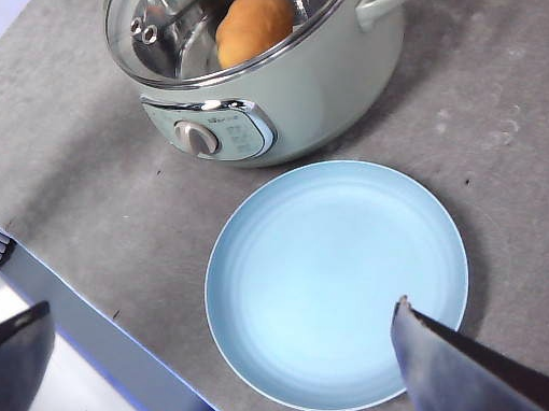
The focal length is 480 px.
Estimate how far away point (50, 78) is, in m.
0.70
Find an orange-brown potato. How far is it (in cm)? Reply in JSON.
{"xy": [257, 20], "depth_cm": 40.8}
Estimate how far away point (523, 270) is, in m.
0.34
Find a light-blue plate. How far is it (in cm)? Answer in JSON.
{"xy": [315, 257], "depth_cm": 40.2}
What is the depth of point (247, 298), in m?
0.41
